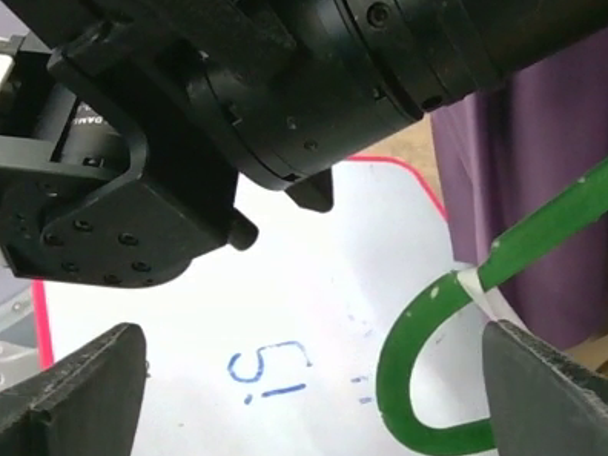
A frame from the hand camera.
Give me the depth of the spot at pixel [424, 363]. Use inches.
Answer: 15.4
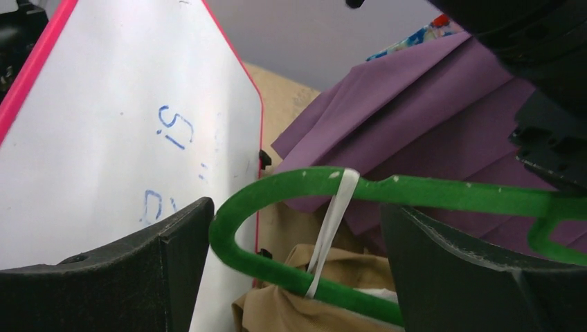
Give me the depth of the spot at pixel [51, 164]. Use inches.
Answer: 6.4
